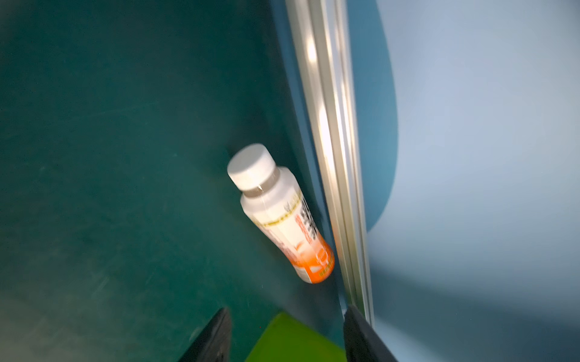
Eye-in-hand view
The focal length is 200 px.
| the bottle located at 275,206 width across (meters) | 0.05 |
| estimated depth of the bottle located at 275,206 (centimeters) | 18 |
